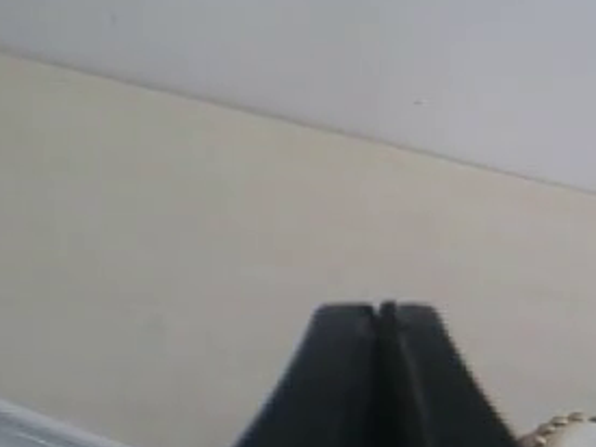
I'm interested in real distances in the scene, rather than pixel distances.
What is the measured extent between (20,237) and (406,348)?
1.620 ft

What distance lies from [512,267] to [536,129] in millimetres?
135

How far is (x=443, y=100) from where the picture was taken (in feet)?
2.625

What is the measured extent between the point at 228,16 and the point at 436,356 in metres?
0.621

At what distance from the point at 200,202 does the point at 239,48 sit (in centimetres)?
12.5

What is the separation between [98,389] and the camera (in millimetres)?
526

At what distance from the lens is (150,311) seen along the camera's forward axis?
1.890 ft

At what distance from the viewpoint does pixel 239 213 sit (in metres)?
0.670

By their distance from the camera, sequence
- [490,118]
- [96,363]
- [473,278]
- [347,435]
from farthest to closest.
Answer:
[490,118]
[473,278]
[96,363]
[347,435]

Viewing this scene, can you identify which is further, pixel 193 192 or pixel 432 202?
pixel 432 202

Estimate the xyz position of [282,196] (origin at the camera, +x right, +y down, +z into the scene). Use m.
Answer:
(-0.010, -0.018, 0.705)

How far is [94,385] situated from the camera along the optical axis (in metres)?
0.525

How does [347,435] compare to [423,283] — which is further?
[423,283]

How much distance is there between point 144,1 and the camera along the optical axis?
0.681 metres

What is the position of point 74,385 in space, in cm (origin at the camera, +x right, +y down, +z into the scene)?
(-10.3, 7.4, 52.1)

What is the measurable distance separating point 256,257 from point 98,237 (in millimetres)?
98

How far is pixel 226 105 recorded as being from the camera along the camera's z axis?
0.754 m

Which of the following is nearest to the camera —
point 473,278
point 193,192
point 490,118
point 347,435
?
point 347,435

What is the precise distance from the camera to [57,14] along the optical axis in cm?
67.5

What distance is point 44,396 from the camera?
1.669 ft

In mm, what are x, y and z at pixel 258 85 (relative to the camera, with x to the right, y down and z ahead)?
(-28, -97, 751)

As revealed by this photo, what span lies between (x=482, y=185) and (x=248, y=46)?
23.2 cm

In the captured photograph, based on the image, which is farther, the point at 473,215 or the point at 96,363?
the point at 473,215
